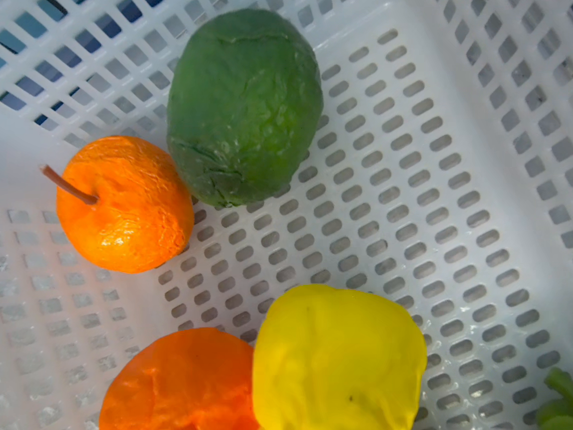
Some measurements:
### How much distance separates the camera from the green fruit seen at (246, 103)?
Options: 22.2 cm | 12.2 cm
12.2 cm

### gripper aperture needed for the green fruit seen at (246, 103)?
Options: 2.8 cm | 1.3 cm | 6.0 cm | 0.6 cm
6.0 cm

